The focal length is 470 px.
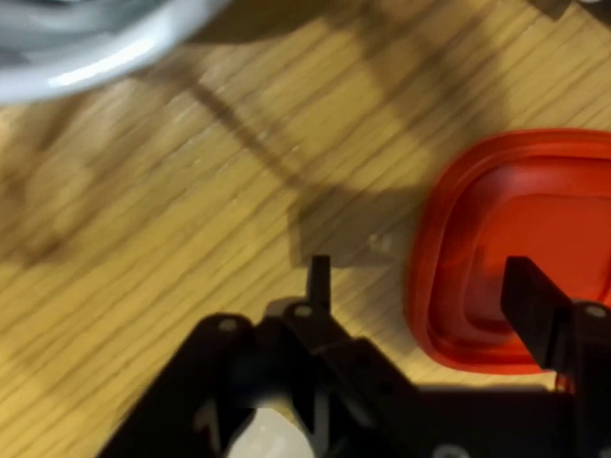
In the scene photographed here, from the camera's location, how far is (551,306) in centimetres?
12.6

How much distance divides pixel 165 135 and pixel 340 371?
0.359 ft

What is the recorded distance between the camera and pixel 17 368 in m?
0.204

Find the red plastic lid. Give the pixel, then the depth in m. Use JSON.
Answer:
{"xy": [563, 236], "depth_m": 0.192}

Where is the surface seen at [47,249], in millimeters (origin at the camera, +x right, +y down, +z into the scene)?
(-96, 8, 180)

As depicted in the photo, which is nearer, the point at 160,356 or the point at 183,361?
the point at 183,361

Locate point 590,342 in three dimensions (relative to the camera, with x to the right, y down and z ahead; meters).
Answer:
(0.061, 0.025, 0.098)

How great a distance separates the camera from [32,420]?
0.218 m

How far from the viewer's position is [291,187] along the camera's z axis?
176mm

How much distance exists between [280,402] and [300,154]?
8.8 cm

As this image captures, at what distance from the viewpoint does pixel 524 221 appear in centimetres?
18.7

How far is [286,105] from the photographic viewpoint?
6.39 inches

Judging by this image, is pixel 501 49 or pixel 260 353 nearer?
pixel 260 353

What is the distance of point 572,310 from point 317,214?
9.5 centimetres

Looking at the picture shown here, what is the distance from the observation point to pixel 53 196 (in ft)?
0.561

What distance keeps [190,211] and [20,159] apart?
0.058 m

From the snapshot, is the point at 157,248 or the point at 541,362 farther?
the point at 157,248

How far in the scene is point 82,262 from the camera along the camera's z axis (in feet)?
0.602
